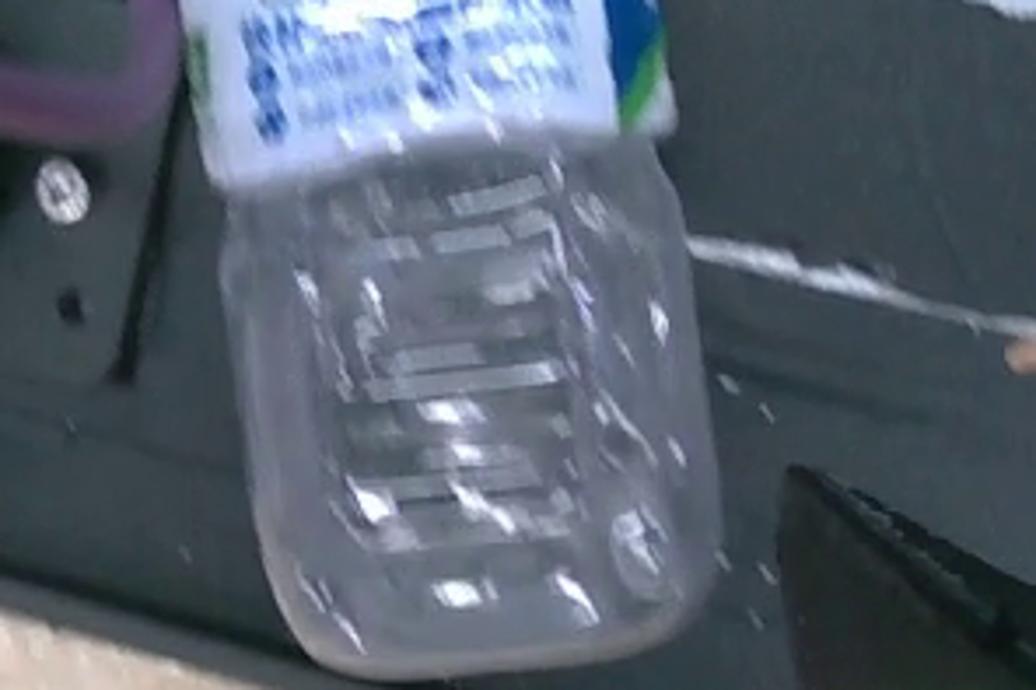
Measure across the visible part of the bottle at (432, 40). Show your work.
Real span ≈ 6.3 cm
Edge pixels: (190, 69), (659, 14)
Span in pixels = √((659 − 190)² + (69 − 14)²) = 472 px
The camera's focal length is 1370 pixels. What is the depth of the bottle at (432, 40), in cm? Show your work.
Distance = focal length × real span ÷ span in pixels = 1370 × 6.3 ÷ 472 = 18.3 cm
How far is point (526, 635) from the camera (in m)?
0.18
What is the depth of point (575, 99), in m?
0.17
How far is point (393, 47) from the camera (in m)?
0.17
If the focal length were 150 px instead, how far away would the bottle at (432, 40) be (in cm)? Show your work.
Distance = focal length × real span ÷ span in pixels = 150 × 6.3 ÷ 472 = 2.0 cm
